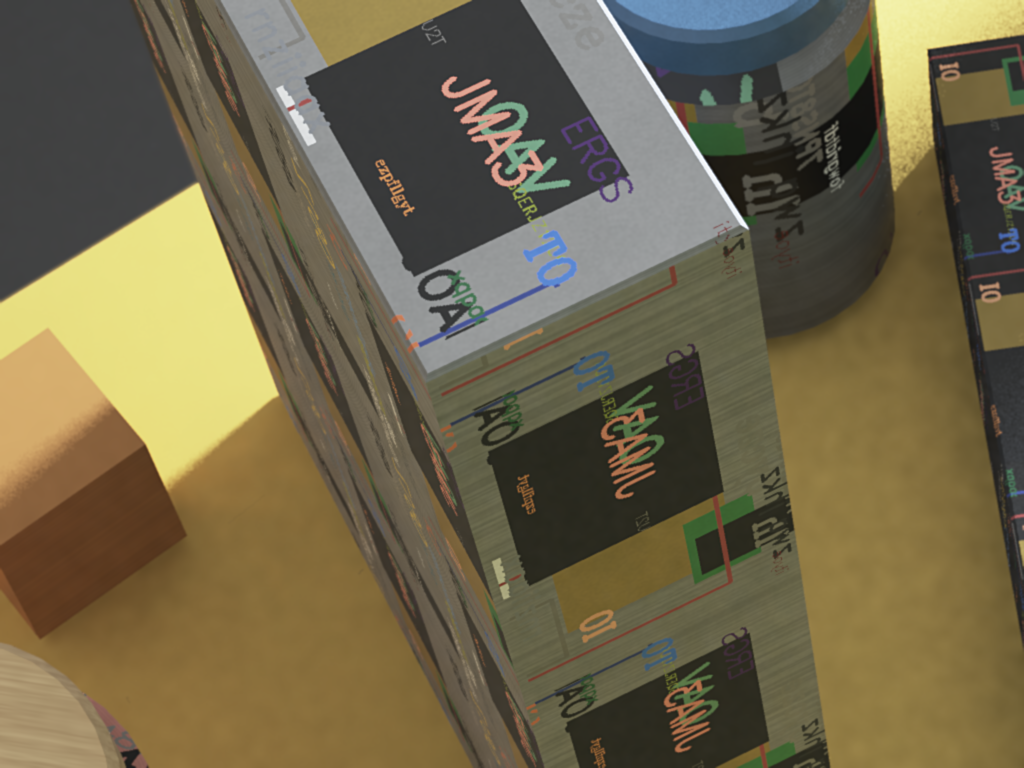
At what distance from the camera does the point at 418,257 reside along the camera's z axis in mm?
495

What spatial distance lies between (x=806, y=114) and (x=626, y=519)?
8.86 inches

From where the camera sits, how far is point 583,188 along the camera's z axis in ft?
1.63

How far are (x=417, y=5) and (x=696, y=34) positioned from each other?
0.680 feet

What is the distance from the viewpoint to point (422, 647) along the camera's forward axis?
746 mm

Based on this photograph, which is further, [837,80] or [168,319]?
[168,319]

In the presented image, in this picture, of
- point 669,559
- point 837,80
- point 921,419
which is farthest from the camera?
point 921,419

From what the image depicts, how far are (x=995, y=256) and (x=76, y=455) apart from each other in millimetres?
209

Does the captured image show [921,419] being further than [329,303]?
Yes

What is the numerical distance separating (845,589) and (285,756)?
130 millimetres

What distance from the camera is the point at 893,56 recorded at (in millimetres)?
854

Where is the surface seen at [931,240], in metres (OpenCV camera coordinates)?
(0.099, -0.034, 0.824)

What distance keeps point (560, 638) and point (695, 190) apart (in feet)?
0.31

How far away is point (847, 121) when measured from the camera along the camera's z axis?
2.479ft

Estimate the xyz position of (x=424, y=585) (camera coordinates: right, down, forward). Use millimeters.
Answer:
(-17, 38, 659)

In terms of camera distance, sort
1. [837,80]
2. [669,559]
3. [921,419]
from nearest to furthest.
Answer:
[669,559] → [837,80] → [921,419]

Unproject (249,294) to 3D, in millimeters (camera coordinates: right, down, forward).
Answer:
(-57, -20, 761)

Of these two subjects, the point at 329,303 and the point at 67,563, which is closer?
the point at 329,303

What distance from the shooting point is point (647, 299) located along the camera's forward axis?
49.3 centimetres

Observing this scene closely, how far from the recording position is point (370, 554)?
770 mm

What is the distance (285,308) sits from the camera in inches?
26.63

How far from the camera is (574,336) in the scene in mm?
492
